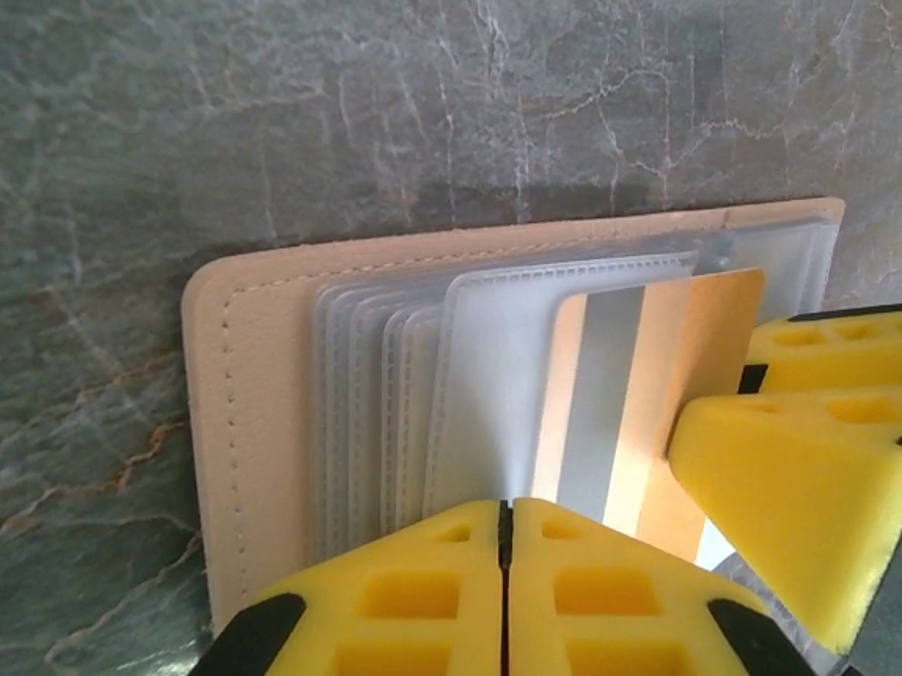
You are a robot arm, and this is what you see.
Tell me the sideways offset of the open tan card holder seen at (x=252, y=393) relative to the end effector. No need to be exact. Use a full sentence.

Measured sideways from the fingers, the position of the open tan card holder seen at (x=252, y=393) is 1 in to the left.

